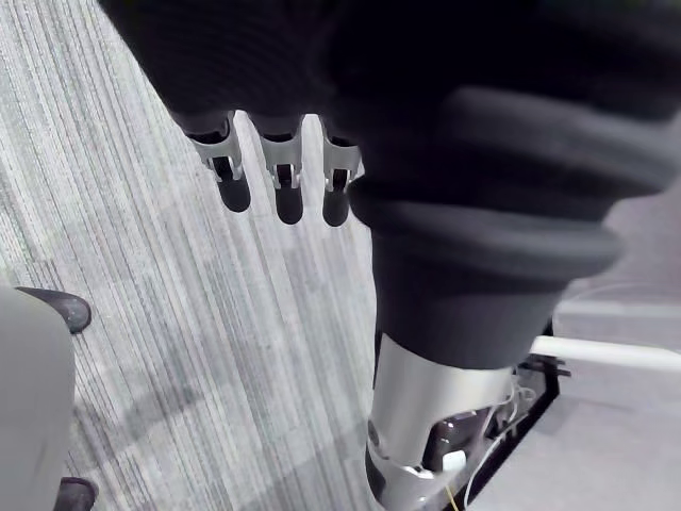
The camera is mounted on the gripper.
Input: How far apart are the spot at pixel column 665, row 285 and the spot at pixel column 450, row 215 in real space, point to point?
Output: As the crow flies, the spot at pixel column 665, row 285 to the spot at pixel column 450, row 215 is 1.367 metres.
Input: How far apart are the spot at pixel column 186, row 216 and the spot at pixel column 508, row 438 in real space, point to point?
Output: As the crow flies, the spot at pixel column 186, row 216 to the spot at pixel column 508, row 438 is 1.313 metres.
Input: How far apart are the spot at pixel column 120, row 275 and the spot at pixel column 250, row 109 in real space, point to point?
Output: As the crow flies, the spot at pixel column 120, row 275 to the spot at pixel column 250, row 109 is 0.605 metres.
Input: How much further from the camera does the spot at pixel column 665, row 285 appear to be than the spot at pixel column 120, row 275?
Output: Behind the spot at pixel column 120, row 275, at a greater camera distance, sits the spot at pixel column 665, row 285, by 0.446 metres.
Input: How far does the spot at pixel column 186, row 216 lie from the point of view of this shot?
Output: Along the camera's viewing axis, the spot at pixel column 186, row 216 is 0.599 metres out.
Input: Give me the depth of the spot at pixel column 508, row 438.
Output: The spot at pixel column 508, row 438 sits 1.205 metres from the camera.
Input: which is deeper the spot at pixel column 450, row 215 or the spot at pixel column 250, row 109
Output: Given the spot at pixel column 450, row 215 and the spot at pixel column 250, row 109, the farther one from the lens is the spot at pixel column 250, row 109.
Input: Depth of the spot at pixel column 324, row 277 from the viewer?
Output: The camera is separated from the spot at pixel column 324, row 277 by 0.797 metres.
